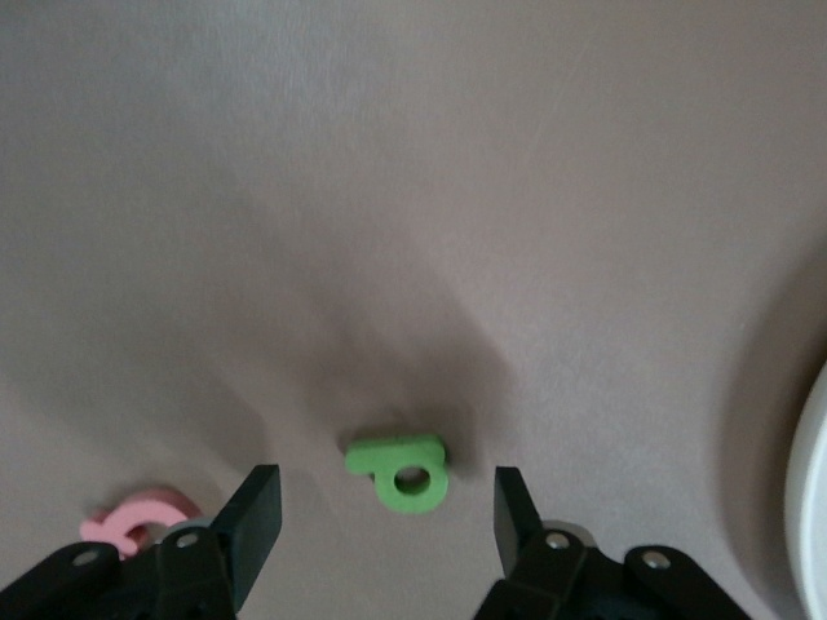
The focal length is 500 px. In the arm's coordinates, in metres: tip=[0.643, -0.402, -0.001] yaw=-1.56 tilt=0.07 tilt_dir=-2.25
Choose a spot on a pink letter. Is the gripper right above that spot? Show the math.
Pink letter: pixel (136, 516)
Where the gripper would land: (386, 504)
Error right in the picture ≈ -0.080 m
Error up in the picture ≈ 0.000 m
Picture right, in the arm's axes = (cos(yaw), sin(yaw)) = (cos(-1.56), sin(-1.56)) = (0.011, -1.000)
Picture up, in the arm's axes = (-sin(yaw), cos(yaw)) = (1.000, 0.011)
Move = error right × picture right + error up × picture up = -0.080 × (0.011, -1.000) + 0.000 × (1.000, 0.011) = (-0.001, 0.080) m
New position = tip + move = (0.643, -0.402) + (-0.001, 0.080) = (0.642, -0.322) m
Length of the move = √((-0.001)² + 0.080²) = 0.080 m
Lined up (within 0.02 m)? 0.080 ≥ 0.02, so no
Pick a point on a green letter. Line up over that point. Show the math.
Green letter: pixel (402, 469)
Where the gripper would land: (386, 504)
Error right in the picture ≈ 0.005 m
Error up in the picture ≈ 0.012 m
Picture right, in the arm's axes = (cos(yaw), sin(yaw)) = (cos(-1.56), sin(-1.56)) = (0.011, -1.000)
Picture up, in the arm's axes = (-sin(yaw), cos(yaw)) = (1.000, 0.011)
Move = error right × picture right + error up × picture up = 0.005 × (0.011, -1.000) + 0.012 × (1.000, 0.011) = (0.012, -0.005) m
New position = tip + move = (0.643, -0.402) + (0.012, -0.005) = (0.655, -0.407) m
Length of the move = √(0.012² + (-0.005)²) = 0.013 m
Lined up to begin with (within 0.02 m)? 0.013 < 0.02, so yes
